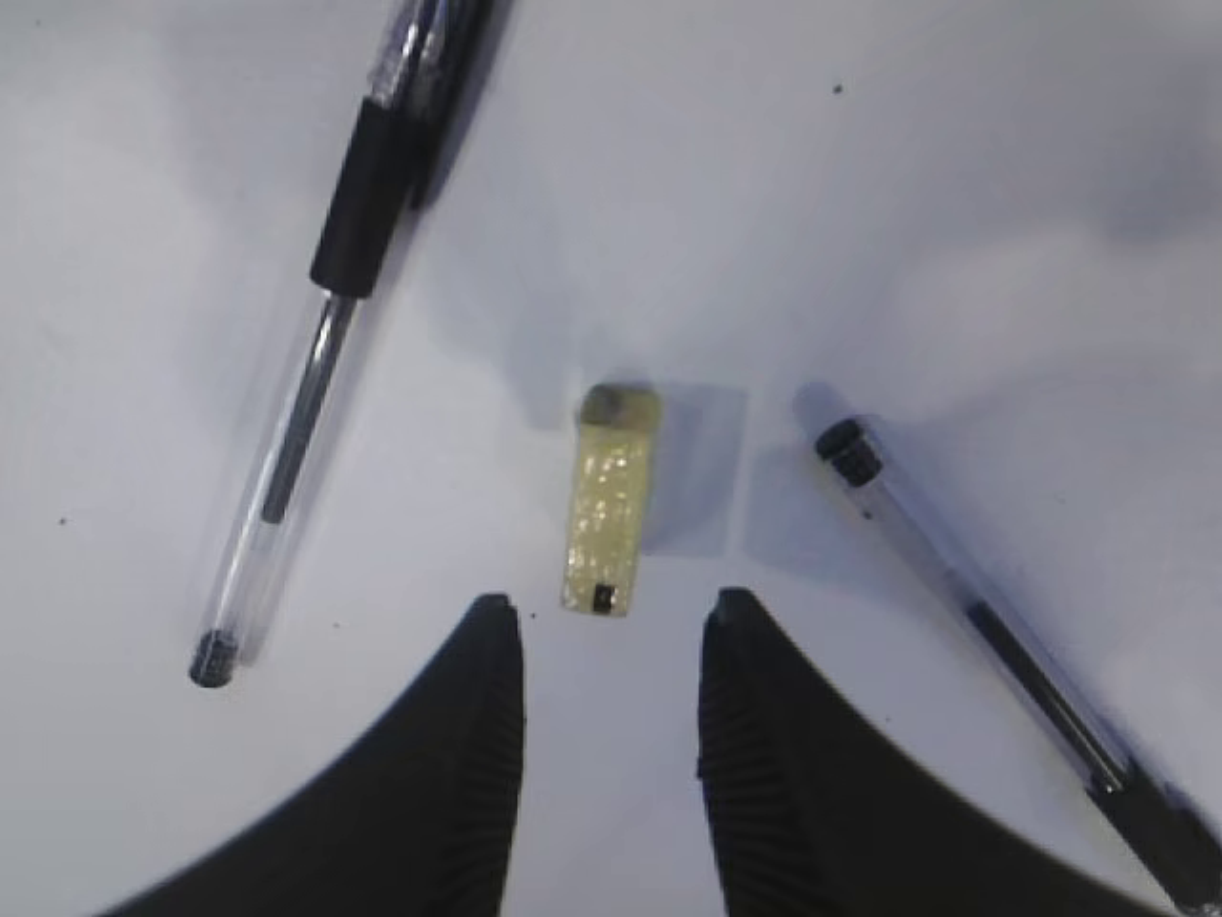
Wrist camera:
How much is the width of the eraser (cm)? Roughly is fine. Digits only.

1

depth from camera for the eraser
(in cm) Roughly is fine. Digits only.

14

